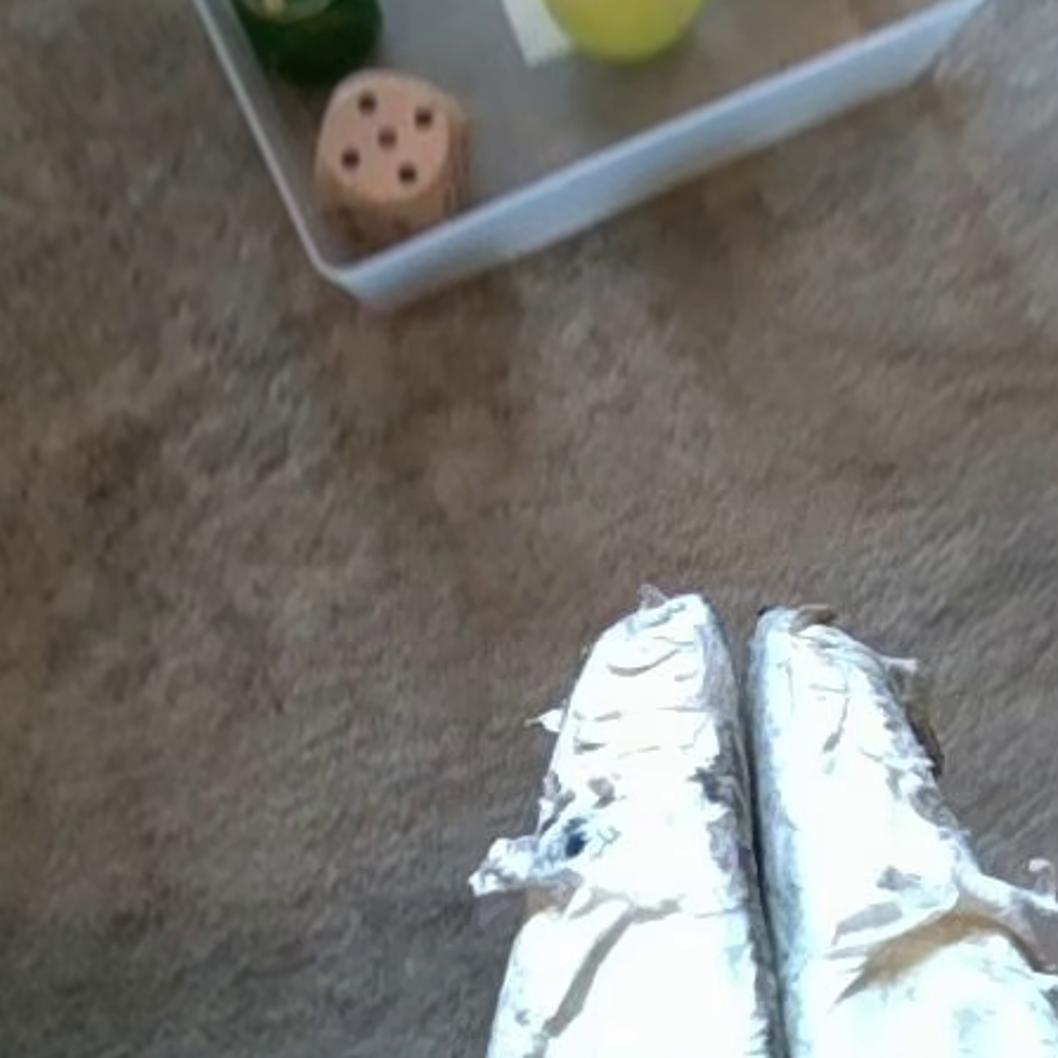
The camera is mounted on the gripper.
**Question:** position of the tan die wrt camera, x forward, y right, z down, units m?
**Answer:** (0.554, -0.078, -0.216)

